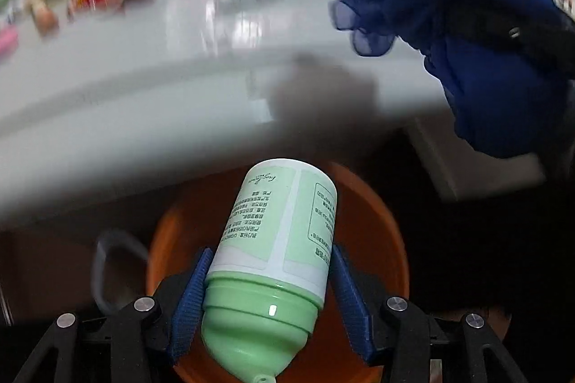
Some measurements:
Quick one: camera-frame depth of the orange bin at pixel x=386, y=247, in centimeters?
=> 26.6
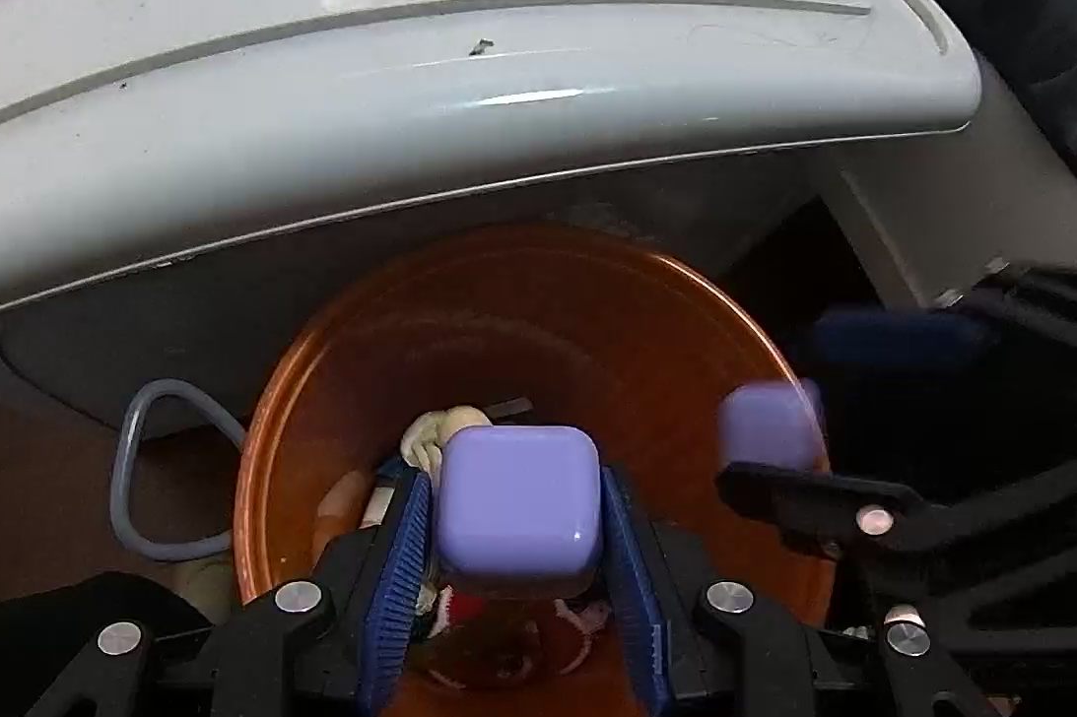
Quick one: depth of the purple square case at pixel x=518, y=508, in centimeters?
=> 10.9
